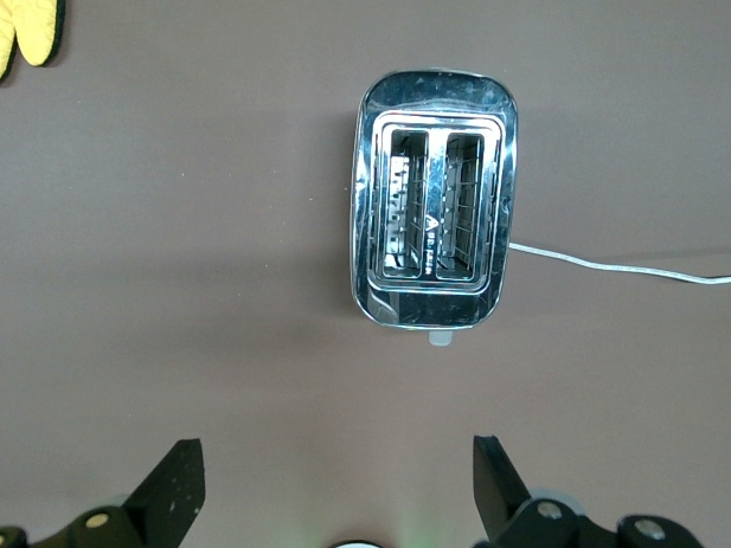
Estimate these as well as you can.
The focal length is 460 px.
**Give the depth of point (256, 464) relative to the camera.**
Somewhere near 27.1 in.

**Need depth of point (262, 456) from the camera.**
It's about 27.0 in away.

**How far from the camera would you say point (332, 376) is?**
It's about 26.1 in away.

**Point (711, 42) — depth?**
Roughly 22.8 in from the viewpoint.

